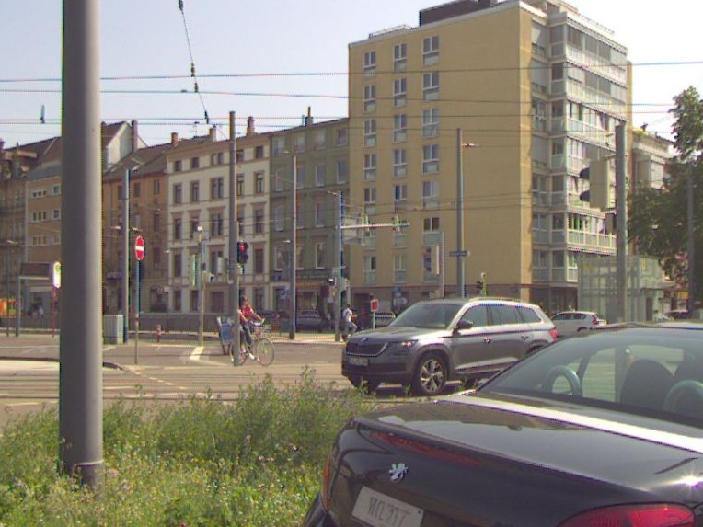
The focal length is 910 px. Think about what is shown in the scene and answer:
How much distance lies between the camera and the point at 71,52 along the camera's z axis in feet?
19.4

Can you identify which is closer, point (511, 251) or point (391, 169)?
point (511, 251)

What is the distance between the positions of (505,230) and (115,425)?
200 feet

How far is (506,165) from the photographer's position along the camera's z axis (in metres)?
66.8

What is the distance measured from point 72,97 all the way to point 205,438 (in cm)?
307

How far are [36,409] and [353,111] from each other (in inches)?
2728

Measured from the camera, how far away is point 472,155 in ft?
225

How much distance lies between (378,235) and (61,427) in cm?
6800

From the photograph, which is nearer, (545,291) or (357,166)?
(545,291)

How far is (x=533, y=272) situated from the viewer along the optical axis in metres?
68.7

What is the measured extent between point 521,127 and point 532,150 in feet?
7.49

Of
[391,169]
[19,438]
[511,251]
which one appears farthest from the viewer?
[391,169]

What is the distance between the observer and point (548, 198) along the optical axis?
2747 inches

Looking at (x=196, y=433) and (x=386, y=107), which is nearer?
(x=196, y=433)

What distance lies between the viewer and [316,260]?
78.0 m

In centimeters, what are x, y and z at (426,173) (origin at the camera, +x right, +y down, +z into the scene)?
(568, -667, 7114)

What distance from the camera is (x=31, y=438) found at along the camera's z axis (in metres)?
7.24

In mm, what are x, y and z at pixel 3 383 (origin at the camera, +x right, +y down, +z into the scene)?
(-6266, 2077, 15759)

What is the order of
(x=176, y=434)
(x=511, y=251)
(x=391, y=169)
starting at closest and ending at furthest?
(x=176, y=434), (x=511, y=251), (x=391, y=169)

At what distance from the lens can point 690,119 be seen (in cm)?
7005

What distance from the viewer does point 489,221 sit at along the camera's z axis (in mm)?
67476

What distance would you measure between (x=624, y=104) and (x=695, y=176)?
743 inches

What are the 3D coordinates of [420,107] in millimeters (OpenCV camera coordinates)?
(5350, -11763, 72042)
